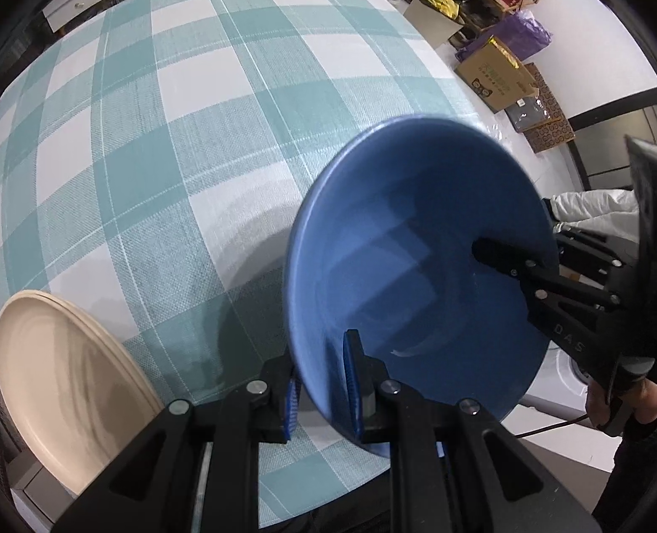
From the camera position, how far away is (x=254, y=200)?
6.82 inches

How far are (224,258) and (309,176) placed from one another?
8.6cm

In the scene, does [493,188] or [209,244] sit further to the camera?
[209,244]

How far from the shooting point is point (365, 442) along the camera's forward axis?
2.64 inches

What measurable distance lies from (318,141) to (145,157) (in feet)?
0.45

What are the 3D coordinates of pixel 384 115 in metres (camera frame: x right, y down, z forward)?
(0.054, -0.143, 0.211)

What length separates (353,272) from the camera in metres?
0.16

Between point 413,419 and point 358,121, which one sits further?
point 358,121

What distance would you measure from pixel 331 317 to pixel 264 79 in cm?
20.4

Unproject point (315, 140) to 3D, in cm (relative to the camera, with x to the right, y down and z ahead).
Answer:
(-1.0, -10.1, 18.9)

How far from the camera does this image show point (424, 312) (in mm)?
175

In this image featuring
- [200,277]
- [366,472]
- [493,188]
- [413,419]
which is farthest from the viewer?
[366,472]

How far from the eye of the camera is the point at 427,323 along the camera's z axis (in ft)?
0.57

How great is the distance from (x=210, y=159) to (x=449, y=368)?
0.23m

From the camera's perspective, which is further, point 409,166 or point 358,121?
point 358,121

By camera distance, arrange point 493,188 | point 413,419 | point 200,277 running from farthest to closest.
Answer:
1. point 200,277
2. point 493,188
3. point 413,419

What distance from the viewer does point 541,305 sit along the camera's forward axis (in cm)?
10.0

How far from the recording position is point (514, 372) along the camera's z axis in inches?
5.09

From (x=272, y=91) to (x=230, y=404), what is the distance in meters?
0.22

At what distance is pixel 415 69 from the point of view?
0.763 ft

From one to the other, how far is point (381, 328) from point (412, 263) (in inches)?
1.95

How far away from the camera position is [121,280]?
0.14 meters

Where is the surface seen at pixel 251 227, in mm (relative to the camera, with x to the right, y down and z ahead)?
(-53, -27, 172)
